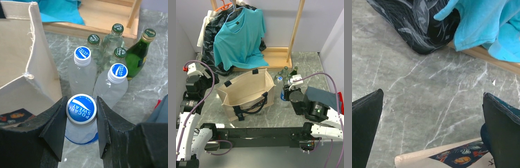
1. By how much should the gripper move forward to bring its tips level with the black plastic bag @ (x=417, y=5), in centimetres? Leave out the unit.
19.2
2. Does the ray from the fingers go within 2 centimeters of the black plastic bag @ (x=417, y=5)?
no
